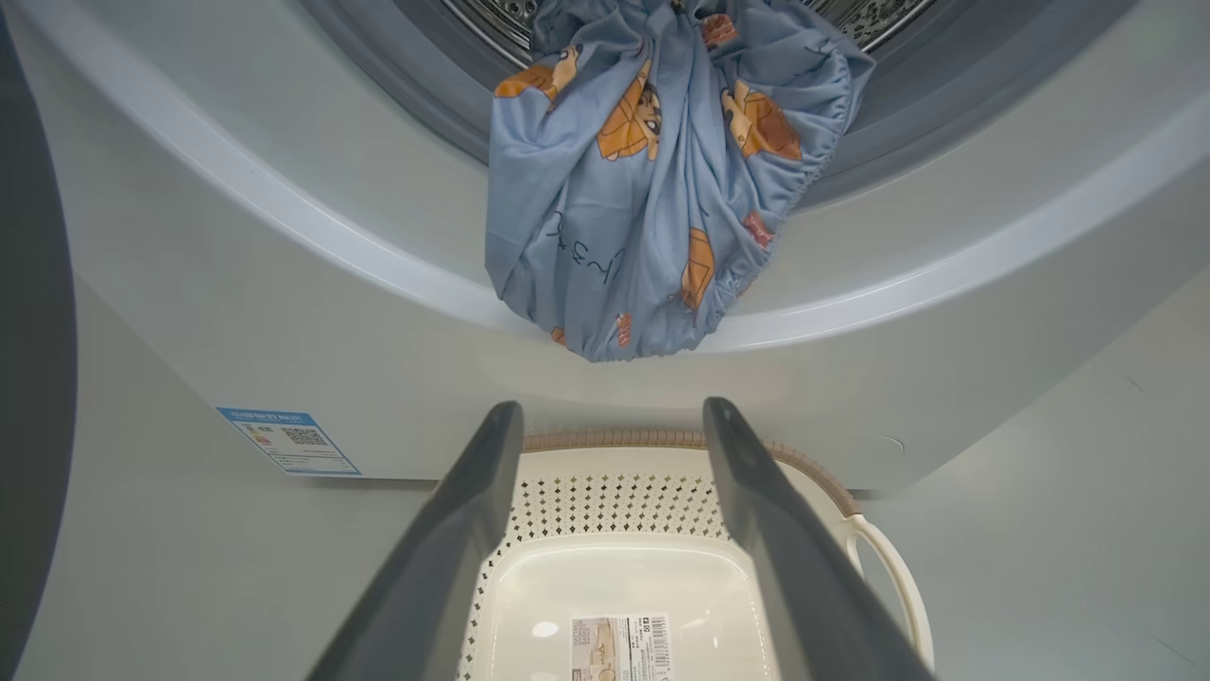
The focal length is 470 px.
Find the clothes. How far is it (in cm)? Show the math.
Pixel: (652, 189)
Edge pixels: (517, 75), (777, 232)
Apparent size = sqrt((777 - 517)^2 + (232 - 75)^2) = 304 px
Actual size: about 12.4 cm
Distance = focal length * actual size / apparent size = 470 * 12.4 / 304 = 19.2 cm
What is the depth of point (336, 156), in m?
0.208
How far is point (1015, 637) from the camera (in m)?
0.477
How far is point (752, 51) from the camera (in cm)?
18.8
